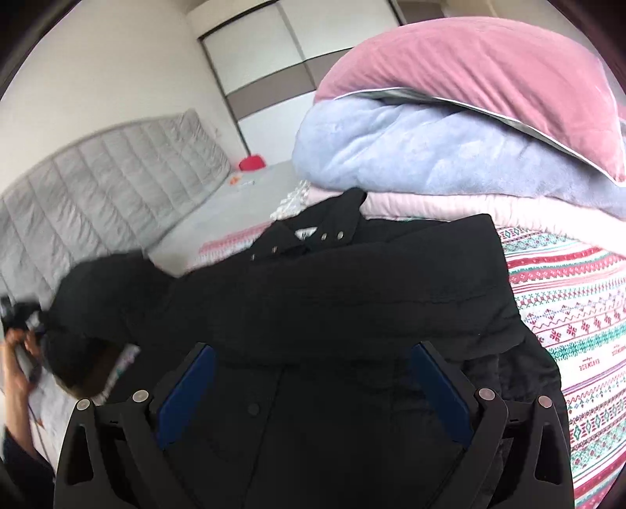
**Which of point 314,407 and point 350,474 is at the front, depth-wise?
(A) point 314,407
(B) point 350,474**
B

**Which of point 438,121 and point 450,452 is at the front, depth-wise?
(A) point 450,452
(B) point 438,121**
A

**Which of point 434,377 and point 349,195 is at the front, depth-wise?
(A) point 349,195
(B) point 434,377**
B

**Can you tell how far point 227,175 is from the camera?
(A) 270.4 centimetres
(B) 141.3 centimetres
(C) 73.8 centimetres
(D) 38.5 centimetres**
B

